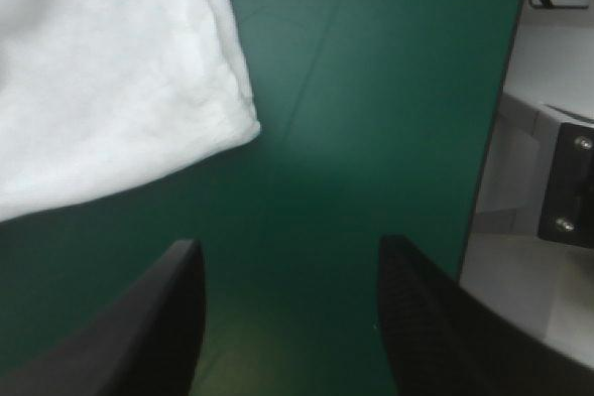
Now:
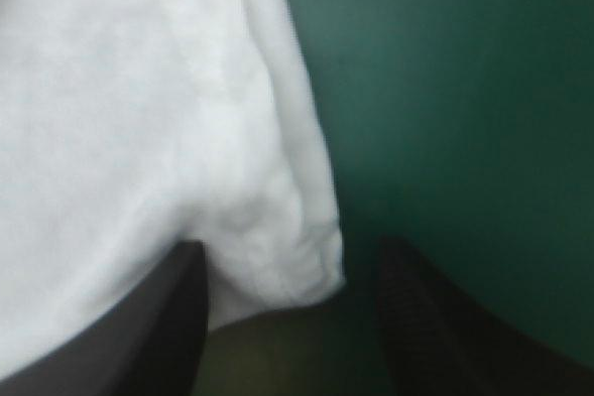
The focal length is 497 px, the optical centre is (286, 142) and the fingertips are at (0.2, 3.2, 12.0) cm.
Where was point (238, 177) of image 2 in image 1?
[199, 66]
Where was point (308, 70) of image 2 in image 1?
[234, 15]
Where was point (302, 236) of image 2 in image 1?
[238, 96]
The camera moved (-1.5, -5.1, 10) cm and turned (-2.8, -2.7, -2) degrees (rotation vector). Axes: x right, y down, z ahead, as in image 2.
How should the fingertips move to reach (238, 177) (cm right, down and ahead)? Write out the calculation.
Match in image 1: (199, 66)
Lens distortion: small
Corrected for the turn = (199, 66) rotated by (2.8, 2.7, 2) degrees = (225, 39)
Parallax in y = 39 − 177 = -138 px
Pixels from centre = 39 − 142 = -103 px
Depth = (focal length × move down − pixels from centre × move ahead) / parallax = (497 × (-5.1) − (-103) × 10) / (-138) = (-2534.7 − (-1030)) / (-138) = -1504.7 / (-138) = 10.9 cm
Right of the camera = (x − centre x) × depth / focal length = (238 − 286) × 10.9 / 497 = -1.1 cm
Down from the camera = (y − centre y) × depth / focal length = (177 − 142) × 10.9 / 497 = 0.8 cm
Offset = (right, down, depth) − fingertips = (-1.1, 0.8, 10.9) − (0.2, 3.2, 12.0) = (-1.3, -2.4, -1.1) cm
Between the fingers? no
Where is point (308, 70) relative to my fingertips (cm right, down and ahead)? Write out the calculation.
Match in image 1: (234, 15)
Lens distortion: small
Corrected for the turn = (234, 15) rotated by (2.8, 2.7, 2) degrees = (262, -12)
Parallax in y = -12 − 70 = -82 px
Pixels from centre = -12 − 142 = -154 px
Depth = (focal length × move down − pixels from centre × move ahead) / parallax = (497 × (-5.1) − (-154) × 10) / (-82) = (-2534.7 − (-1540)) / (-82) = -994.7 / (-82) = 12.1 cm
Right of the camera = (x − centre x) × depth / focal length = (308 − 286) × 12.1 / 497 = 0.5 cm
Down from the camera = (y − centre y) × depth / focal length = (70 − 142) × 12.1 / 497 = -1.8 cm
Offset = (right, down, depth) − fingertips = (0.5, -1.8, 12.1) − (0.2, 3.2, 12.0) = (0.3, -5.0, 0.1) cm
Between the fingers? no
